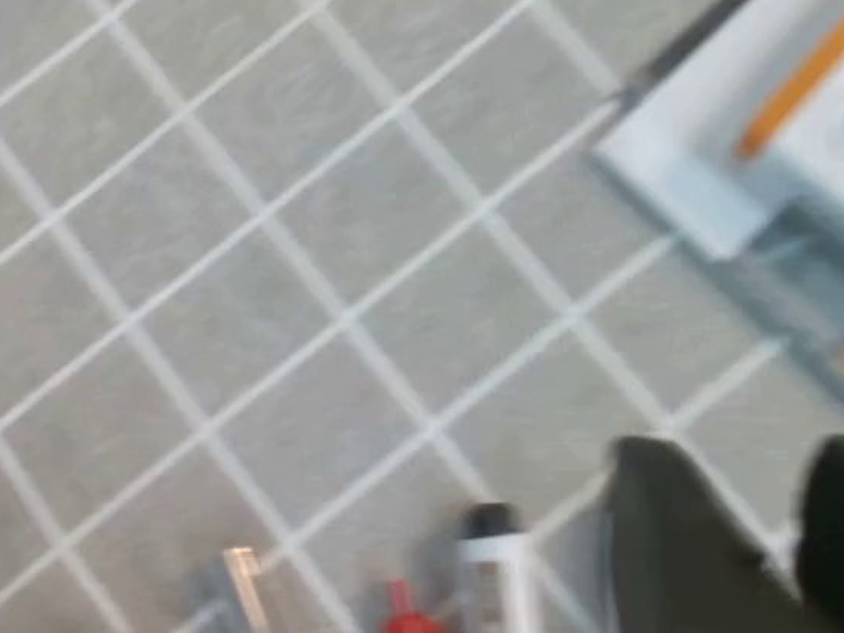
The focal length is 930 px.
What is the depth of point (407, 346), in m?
0.254
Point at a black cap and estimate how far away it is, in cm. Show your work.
Location: (493, 518)
Endpoints: (465, 522), (517, 517)
Apparent size = √((517 − 465)² + (522 − 517)²) = 52 px
Physical size ≈ 1.3 cm
Distance from the camera = focal length × physical size ÷ apparent size = 930 × 1.3 ÷ 52 = 23.2 cm
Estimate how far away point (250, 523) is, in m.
0.251
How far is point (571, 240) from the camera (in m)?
0.254
